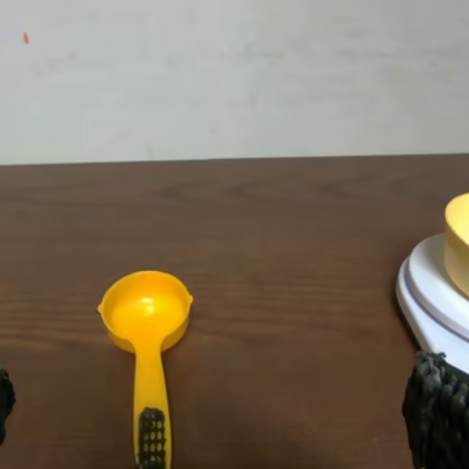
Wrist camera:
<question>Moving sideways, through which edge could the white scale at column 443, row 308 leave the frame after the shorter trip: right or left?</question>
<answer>right</answer>
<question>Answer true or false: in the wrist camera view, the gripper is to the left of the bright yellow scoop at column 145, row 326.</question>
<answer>false</answer>
